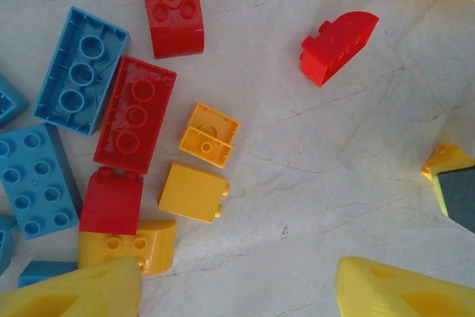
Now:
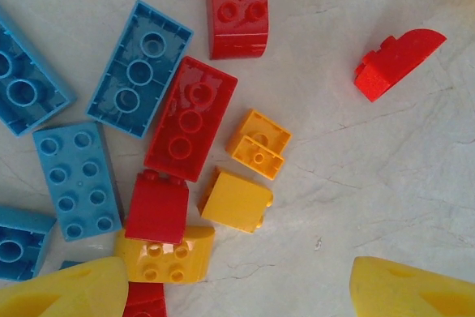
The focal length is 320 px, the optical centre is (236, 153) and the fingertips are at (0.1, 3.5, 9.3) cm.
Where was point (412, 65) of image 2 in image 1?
[348, 47]
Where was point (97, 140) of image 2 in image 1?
[47, 140]
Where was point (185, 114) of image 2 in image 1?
[130, 110]
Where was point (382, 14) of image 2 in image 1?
[322, 3]
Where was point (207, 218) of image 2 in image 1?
[164, 210]
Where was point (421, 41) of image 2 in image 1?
[354, 23]
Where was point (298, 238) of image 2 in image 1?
[263, 227]
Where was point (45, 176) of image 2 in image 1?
[0, 177]
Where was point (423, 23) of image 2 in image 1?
[364, 8]
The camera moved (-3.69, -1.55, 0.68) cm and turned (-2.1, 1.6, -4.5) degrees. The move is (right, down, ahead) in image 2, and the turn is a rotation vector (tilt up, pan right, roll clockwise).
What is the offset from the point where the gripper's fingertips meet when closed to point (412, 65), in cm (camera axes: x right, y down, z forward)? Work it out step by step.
Same point in image 1: (348, 47)
Lens distortion: small
Without the rotation = (348, 47) rotated by (2.1, -1.6, 4.5) degrees = (348, 44)
Disparity in x = 348 - 412 = -64 px
Pixels from centre = 348 - 236 = 112 px
Depth = (focal length * move right - pixels from centre * move ahead) / disparity = (320 * (-3.69) - 112 * 0.68) / (-64) = (-1180.8 - 76.16) / (-64) = -1256.96 / (-64) = 19.6 cm
Right of the camera ≈ 10.9 cm
Down from the camera ≈ -5.5 cm
Offset = (right, down, depth) - fingertips = (10.9, -5.5, 19.6) - (0.1, 3.5, 9.3) = (10.8, -9.0, 10.3) cm
If I closed now, would that point be between the fingertips? no
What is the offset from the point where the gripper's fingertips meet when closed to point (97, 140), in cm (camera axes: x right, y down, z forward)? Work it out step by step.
Same point in image 1: (47, 140)
Lens distortion: small
Without the rotation = (47, 140) rotated by (2.1, -1.6, 4.5) degrees = (36, 112)
Disparity in x = 36 - 97 = -61 px
Pixels from centre = 36 - 236 = -200 px
Depth = (focal length * move right - pixels from centre * move ahead) / disparity = (320 * (-3.69) - (-200) * 0.68) / (-61) = (-1180.8 - (-136)) / (-61) = -1044.8 / (-61) = 17.1 cm
Right of the camera = (x - centre x) * depth / focal length = (97 - 236) * 17.1 / 320 = -7.4 cm
Down from the camera = (y - centre y) * depth / focal length = (140 - 153) * 17.1 / 320 = -0.7 cm
Offset = (right, down, depth) - fingertips = (-7.4, -0.7, 17.1) - (0.1, 3.5, 9.3) = (-7.5, -4.2, 7.8) cm
If I closed now, would that point be between the fingertips? no
